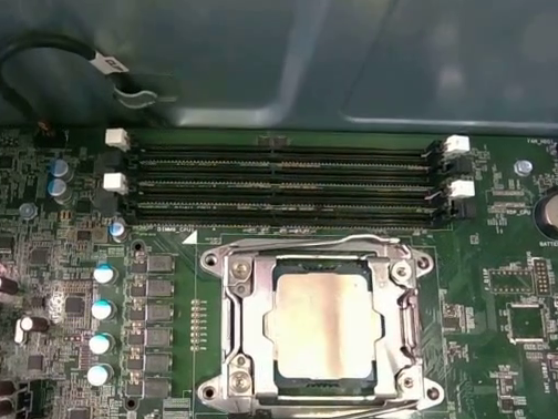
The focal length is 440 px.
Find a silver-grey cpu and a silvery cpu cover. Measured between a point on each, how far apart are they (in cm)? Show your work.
Silver-grey cpu: pixel (321, 324), depth ≈ 18.0 cm
Silvery cpu cover: pixel (243, 324), depth ≈ 18.3 cm
Difference across the image ≈ 3.2 cm
Depth difference = 18.3 − 18.0 = 0.3 cm
Total distance = √(difference across the image² + depth difference²) = √(3.2² + 0.3²) = 3.2 cm
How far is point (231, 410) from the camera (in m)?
0.179
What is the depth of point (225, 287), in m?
0.186
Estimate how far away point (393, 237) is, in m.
0.195
